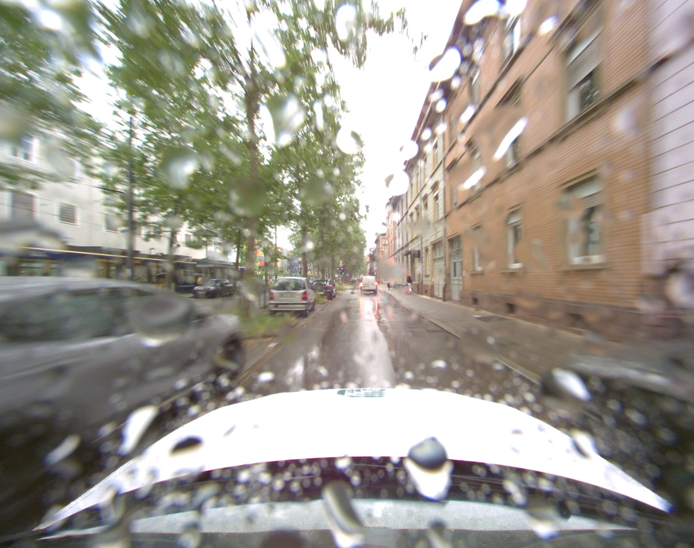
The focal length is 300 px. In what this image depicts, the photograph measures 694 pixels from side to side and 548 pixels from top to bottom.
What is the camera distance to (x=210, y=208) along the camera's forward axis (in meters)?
9.76

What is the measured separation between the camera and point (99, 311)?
2381 mm

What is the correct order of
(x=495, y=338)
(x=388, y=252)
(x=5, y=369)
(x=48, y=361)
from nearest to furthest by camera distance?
(x=5, y=369) < (x=48, y=361) < (x=495, y=338) < (x=388, y=252)

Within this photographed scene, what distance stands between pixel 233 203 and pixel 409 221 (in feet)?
72.2

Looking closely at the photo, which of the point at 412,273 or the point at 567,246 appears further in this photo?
the point at 412,273

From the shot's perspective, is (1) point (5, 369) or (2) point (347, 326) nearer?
(1) point (5, 369)

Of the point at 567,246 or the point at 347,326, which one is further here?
the point at 347,326

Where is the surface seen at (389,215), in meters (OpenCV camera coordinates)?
(6.91, -9.05, 46.40)

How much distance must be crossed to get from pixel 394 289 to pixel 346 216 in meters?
12.3

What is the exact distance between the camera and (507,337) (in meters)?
6.63

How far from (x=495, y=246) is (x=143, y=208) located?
60.6ft

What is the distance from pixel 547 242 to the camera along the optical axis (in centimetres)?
755

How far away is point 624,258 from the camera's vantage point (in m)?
5.31

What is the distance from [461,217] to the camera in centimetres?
1397

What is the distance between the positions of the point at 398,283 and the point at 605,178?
104 ft

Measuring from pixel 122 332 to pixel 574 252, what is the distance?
28.1ft

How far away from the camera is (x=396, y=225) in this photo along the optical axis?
3851cm

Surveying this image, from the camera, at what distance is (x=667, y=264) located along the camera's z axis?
4009 millimetres

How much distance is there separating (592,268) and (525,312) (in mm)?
2747

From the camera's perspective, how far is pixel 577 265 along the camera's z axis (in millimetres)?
6386

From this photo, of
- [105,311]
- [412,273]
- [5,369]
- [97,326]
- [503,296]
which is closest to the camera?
[5,369]

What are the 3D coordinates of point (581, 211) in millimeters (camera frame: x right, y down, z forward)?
(5618, -1464, 6885)

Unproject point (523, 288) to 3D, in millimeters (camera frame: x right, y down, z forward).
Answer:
(5318, 422, 8702)
